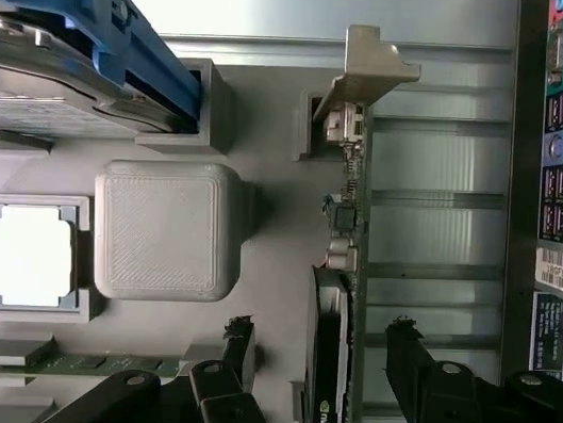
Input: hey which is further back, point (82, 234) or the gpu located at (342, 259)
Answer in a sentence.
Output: The more distant is point (82, 234).
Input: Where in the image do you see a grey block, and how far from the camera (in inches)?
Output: (166, 229), 3.3 inches
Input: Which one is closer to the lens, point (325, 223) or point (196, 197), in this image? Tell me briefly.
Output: Point (196, 197), by the look of it.
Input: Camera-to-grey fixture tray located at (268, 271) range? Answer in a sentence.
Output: Its depth is about 8.9 inches.
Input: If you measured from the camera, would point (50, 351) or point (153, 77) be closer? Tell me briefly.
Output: Looks like point (153, 77).
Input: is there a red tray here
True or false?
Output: False
